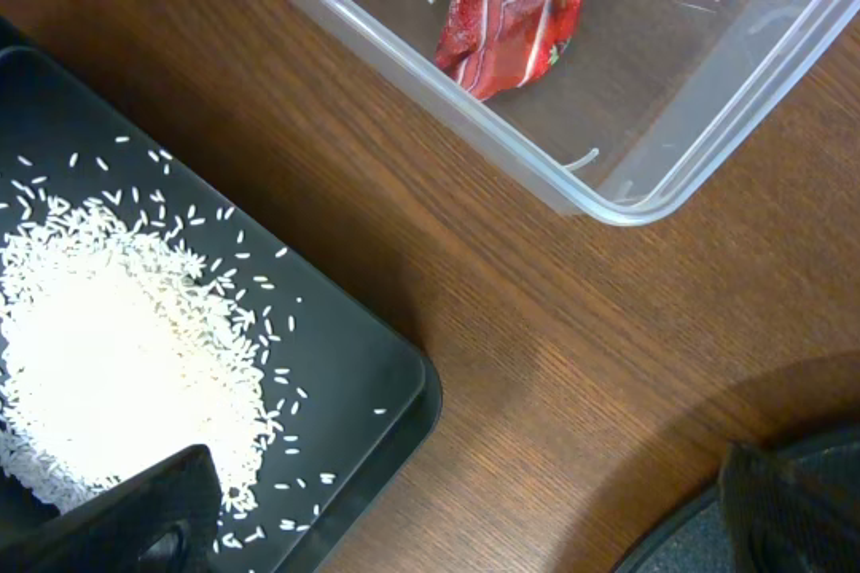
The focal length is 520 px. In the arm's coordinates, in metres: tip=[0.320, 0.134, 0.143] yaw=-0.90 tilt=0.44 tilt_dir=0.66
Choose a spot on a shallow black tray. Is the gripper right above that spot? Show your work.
Shallow black tray: pixel (37, 118)
Spot straight below the gripper: (469, 352)
Error right in the picture: about -0.200 m
Error up in the picture: about 0.107 m
Picture right, in the arm's axes = (cos(yaw), sin(yaw)) = (cos(-0.90), sin(-0.90)) = (0.622, -0.783)
Picture up, in the arm's axes = (-sin(yaw), cos(yaw)) = (0.783, 0.622)
Move = error right * picture right + error up * picture up = -0.200 * (0.622, -0.783) + 0.107 * (0.783, 0.622) = (-0.041, 0.223) m
New position = tip + move = (0.320, 0.134) + (-0.041, 0.223) = (0.279, 0.357) m
Length of the move = sqrt((-0.041)^2 + 0.223^2) = 0.227 m
Lined up (within 0.02 m)? 0.227 >= 0.02, so no
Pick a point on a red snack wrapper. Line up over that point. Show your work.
Red snack wrapper: pixel (505, 38)
Spot straight below the gripper: (469, 352)
Error right in the picture: about 0.014 m
Error up in the picture: about 0.136 m
Picture right, in the arm's axes = (cos(yaw), sin(yaw)) = (cos(-0.90), sin(-0.90)) = (0.622, -0.783)
Picture up, in the arm's axes = (-sin(yaw), cos(yaw)) = (0.783, 0.622)
Move = error right * picture right + error up * picture up = 0.014 * (0.622, -0.783) + 0.136 * (0.783, 0.622) = (0.115, 0.074) m
New position = tip + move = (0.320, 0.134) + (0.115, 0.074) = (0.435, 0.208) m
Length of the move = sqrt(0.115^2 + 0.074^2) = 0.137 m
Already lined up (within 0.02 m)? 0.137 >= 0.02, so no
